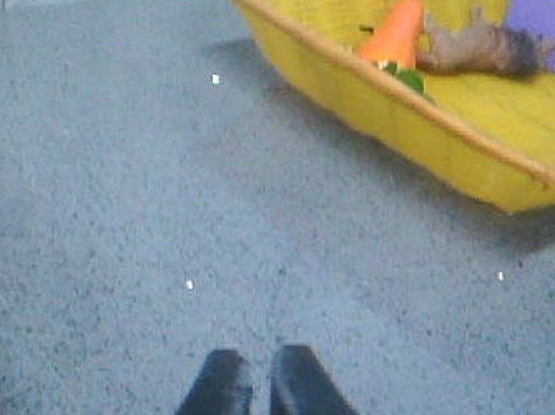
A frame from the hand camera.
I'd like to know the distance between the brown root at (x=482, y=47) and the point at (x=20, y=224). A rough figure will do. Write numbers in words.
Thirty-five centimetres
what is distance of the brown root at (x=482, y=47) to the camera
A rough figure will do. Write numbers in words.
Fifty-nine centimetres
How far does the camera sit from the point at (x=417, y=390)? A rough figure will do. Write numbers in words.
Thirty-four centimetres
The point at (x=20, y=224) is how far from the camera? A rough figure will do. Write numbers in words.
Forty centimetres
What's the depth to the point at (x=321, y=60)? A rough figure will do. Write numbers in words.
Forty-seven centimetres
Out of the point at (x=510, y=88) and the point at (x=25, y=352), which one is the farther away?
The point at (x=510, y=88)
